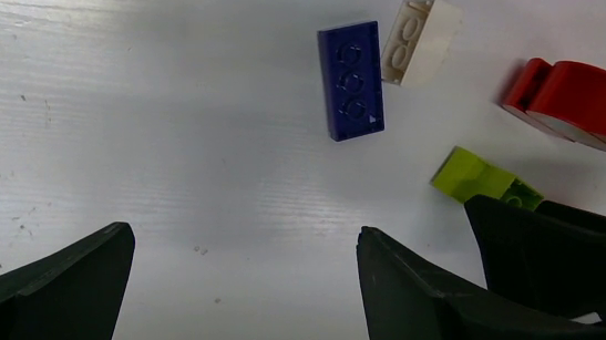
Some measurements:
The lime green lego located at column 464, row 176 has a depth from the camera of 28.5 centimeters.
The longest measurement of the blue brick located at column 349, row 49 is around 6.2 centimeters.
The distance between the lens and the blue brick located at column 349, row 49 is 24.3 centimeters.
